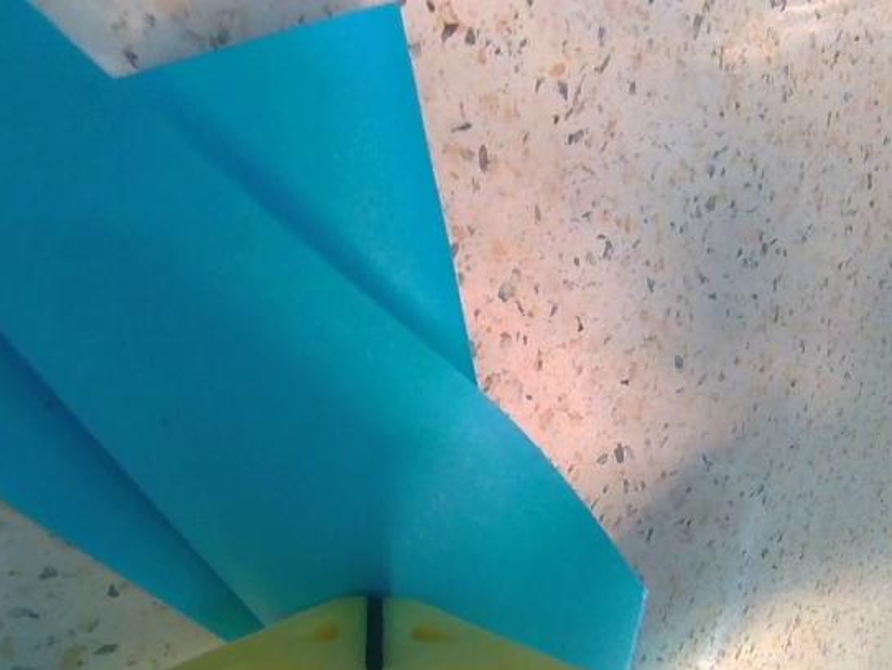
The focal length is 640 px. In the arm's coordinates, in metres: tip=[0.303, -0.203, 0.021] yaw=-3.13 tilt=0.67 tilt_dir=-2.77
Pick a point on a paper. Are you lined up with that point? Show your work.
Paper: at (219, 362)
Spot straight below the gripper: (336, 597)
Gap right in the picture: about -0.019 m
Gap up in the picture: about 0.040 m
Picture right, in the arm's axes = (cos(yaw), sin(yaw)) = (cos(-3.13), sin(-3.13)) = (-1.000, -0.012)
Picture up, in the arm's axes = (-sin(yaw), cos(yaw)) = (0.012, -1.000)
Move = gap right * picture right + gap up * picture up = -0.019 * (-1.000, -0.012) + 0.040 * (0.012, -1.000) = (0.019, -0.040) m
Target = tip + move = (0.303, -0.203) + (0.019, -0.040) = (0.322, -0.243) m
Distance to move = sqrt(0.019^2 + (-0.040)^2) = 0.044 m
Lined up (within 0.02 m)? 0.044 >= 0.02, so no
